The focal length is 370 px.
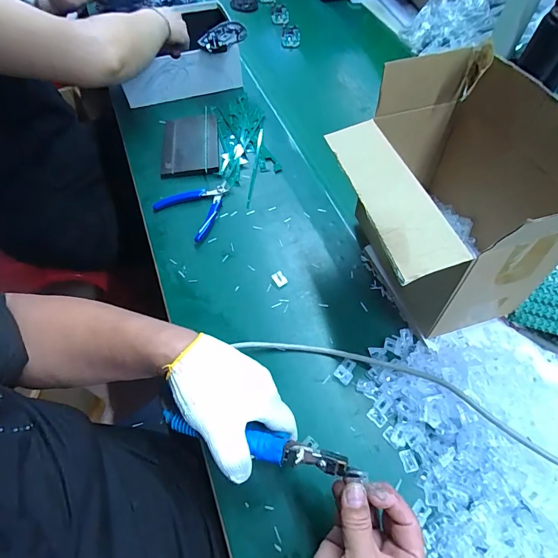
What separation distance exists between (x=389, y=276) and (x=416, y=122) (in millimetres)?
204

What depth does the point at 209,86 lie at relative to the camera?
73.7cm

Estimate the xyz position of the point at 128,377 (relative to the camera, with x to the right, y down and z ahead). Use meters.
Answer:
(-0.157, 0.103, 0.384)

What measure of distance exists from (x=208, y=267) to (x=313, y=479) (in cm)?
30.7

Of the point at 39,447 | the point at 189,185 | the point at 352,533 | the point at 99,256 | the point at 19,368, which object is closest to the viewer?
the point at 39,447

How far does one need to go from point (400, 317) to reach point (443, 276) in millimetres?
78

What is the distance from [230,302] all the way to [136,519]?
0.858 ft

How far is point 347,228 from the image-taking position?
1.895 feet

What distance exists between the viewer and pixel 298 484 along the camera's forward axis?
38.9 cm

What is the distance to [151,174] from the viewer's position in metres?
0.629

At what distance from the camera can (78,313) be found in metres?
0.378

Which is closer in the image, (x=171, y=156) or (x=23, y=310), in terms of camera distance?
(x=23, y=310)

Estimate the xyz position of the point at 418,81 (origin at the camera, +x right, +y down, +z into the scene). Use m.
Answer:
(0.163, -0.232, 0.429)

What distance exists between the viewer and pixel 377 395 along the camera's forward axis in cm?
43.7

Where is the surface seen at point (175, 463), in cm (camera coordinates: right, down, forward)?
(-11.2, 20.0, 39.7)

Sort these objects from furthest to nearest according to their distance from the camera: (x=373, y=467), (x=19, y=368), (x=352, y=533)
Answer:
(x=373, y=467)
(x=19, y=368)
(x=352, y=533)

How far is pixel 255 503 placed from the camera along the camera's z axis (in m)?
0.388

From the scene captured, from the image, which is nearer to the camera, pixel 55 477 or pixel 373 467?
pixel 55 477

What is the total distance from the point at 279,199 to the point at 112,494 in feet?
1.481

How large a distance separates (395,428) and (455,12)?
2.898ft

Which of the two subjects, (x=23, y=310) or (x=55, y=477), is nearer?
(x=55, y=477)

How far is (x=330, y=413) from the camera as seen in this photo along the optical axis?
435 millimetres

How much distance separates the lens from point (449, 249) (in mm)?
327
